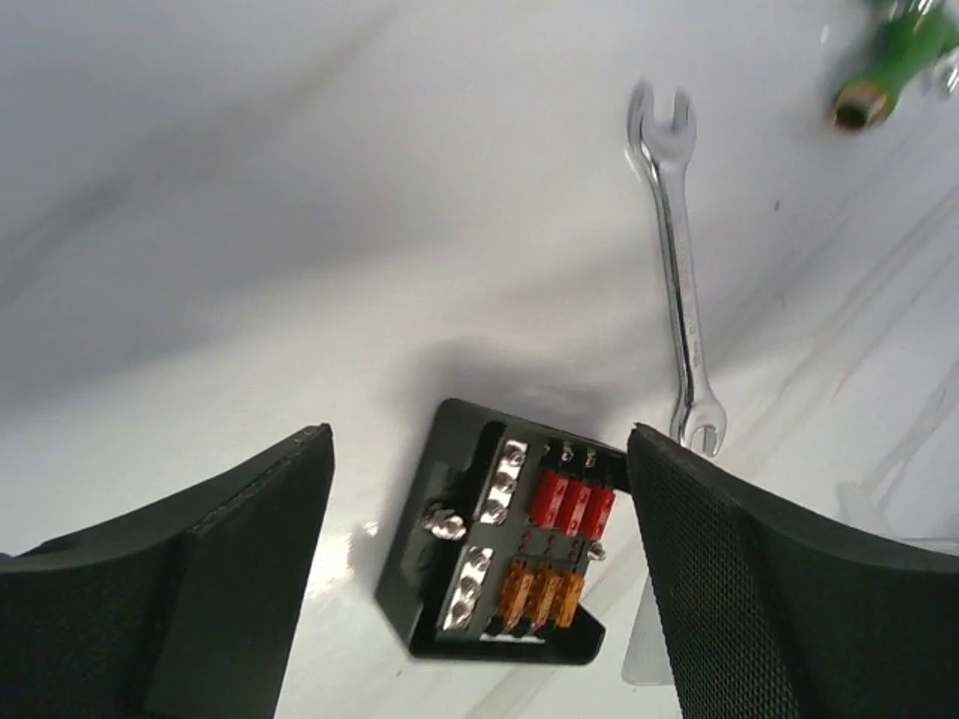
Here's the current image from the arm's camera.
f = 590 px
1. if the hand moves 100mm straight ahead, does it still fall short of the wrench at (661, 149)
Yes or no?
Yes
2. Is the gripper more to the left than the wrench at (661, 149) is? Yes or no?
Yes
